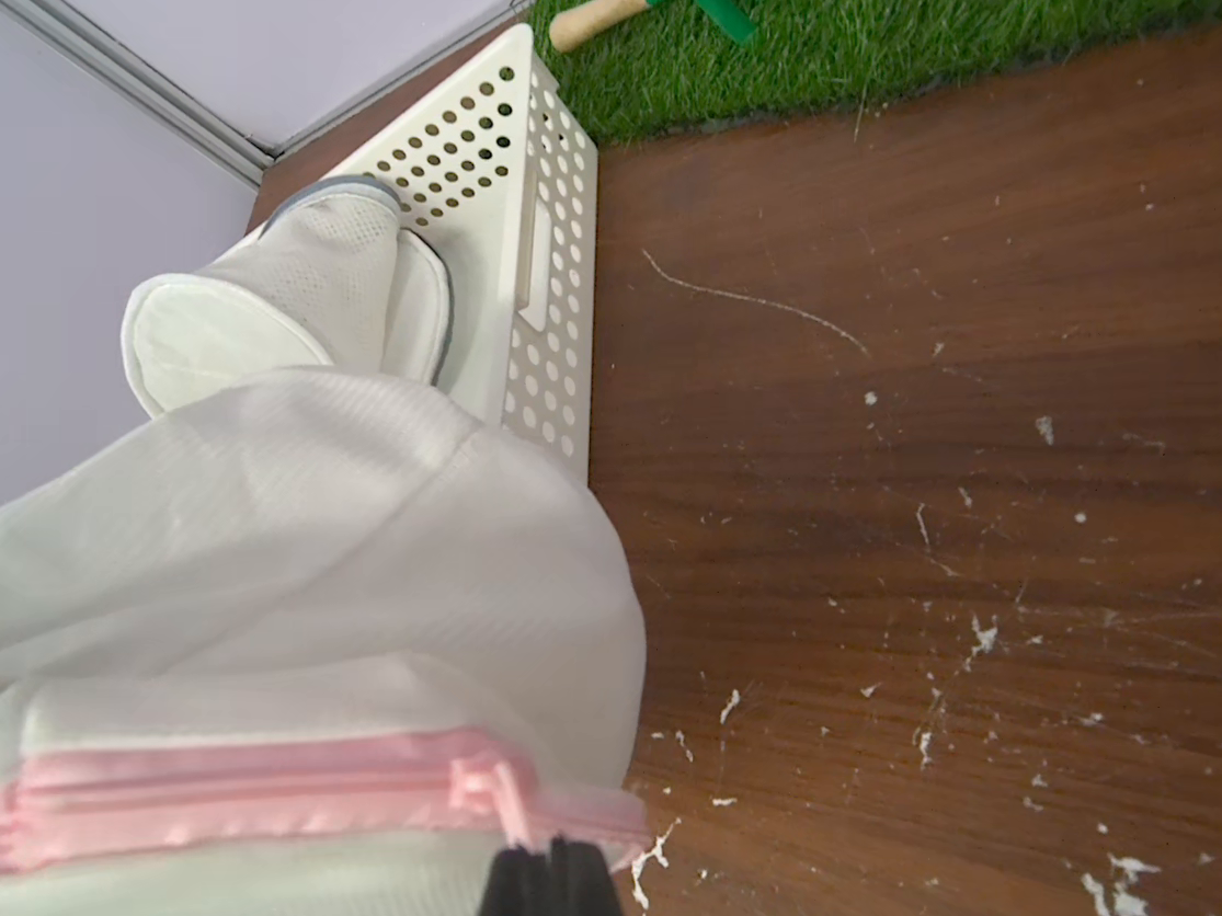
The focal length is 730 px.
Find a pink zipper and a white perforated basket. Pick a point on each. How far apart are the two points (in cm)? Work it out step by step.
Pink zipper: at (83, 804), depth ≈ 10.1 cm
White perforated basket: at (529, 316), depth ≈ 34.8 cm
Gap across the image ≈ 13.0 cm
Depth gap = 34.8 - 10.1 = 24.7 cm
Total distance = √(gap across the image² + depth gap²) = √(13.0² + 24.7²) = 27.9 cm
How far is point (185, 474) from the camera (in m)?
0.147
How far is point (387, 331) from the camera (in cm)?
47.0
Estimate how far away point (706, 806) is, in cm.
27.5
